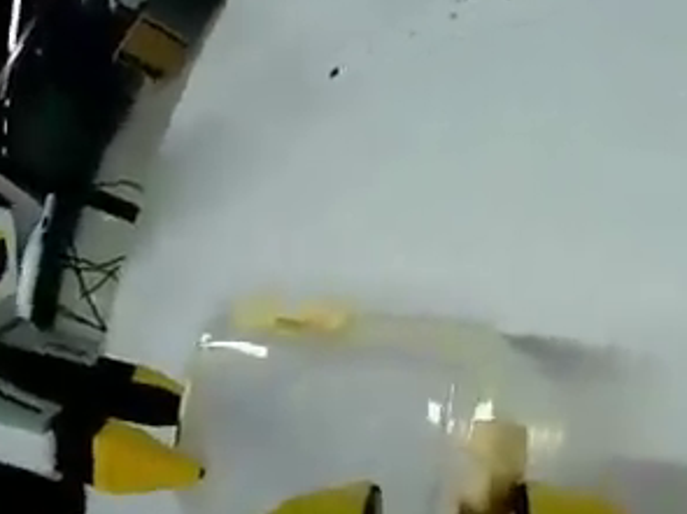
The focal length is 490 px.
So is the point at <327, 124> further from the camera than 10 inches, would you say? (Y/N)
Y
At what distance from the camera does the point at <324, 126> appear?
around 14.5 inches
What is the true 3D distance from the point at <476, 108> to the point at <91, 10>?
around 233.0 inches
